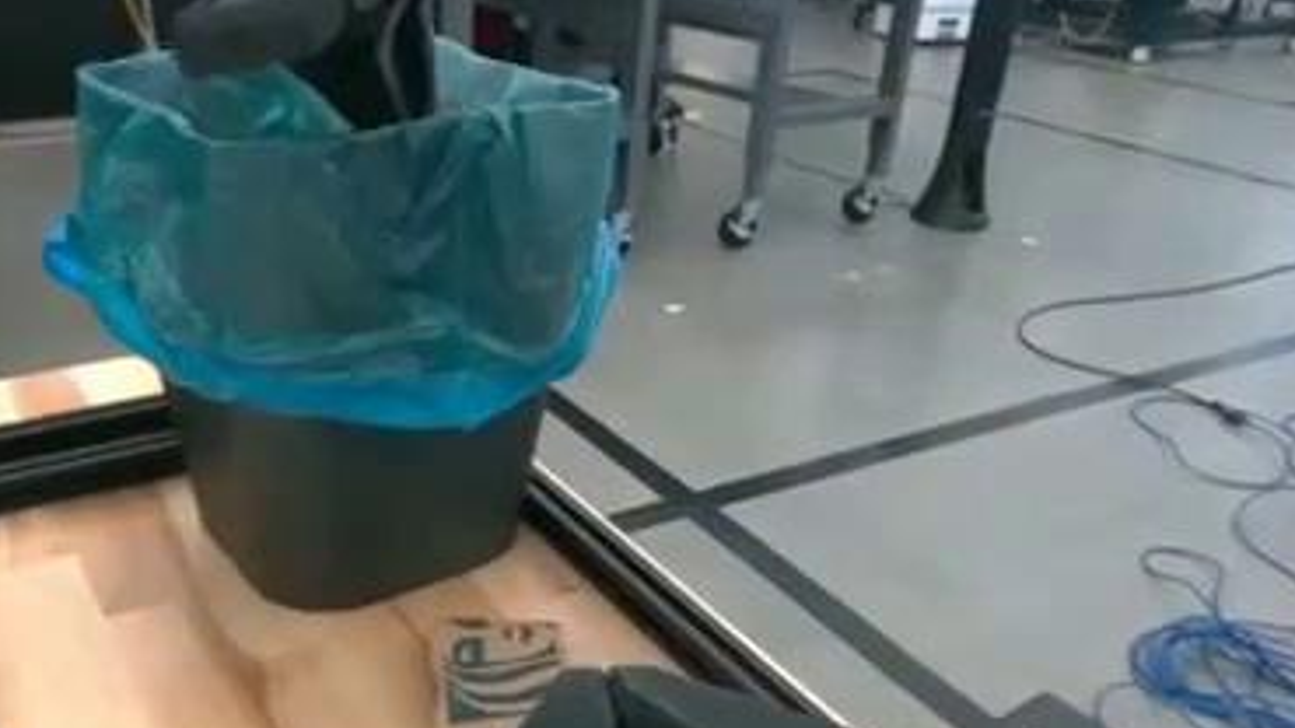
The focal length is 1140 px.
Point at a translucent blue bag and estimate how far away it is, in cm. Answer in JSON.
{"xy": [344, 274], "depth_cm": 45.3}
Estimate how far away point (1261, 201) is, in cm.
397.2
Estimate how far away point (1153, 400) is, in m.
2.637
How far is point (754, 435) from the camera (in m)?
2.438
